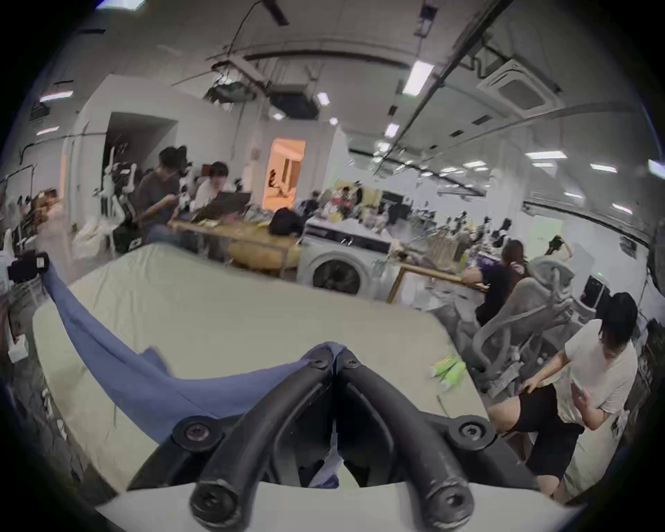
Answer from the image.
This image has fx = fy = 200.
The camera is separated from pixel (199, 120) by 337 centimeters.
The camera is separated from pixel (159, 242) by 110 centimeters.
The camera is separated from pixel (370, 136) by 661 centimeters.
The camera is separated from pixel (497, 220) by 454 centimeters.
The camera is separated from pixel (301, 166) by 563 centimeters.
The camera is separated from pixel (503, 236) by 281 centimeters.
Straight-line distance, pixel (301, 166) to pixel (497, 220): 634 centimeters.
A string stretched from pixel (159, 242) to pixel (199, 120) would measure 476 centimeters.
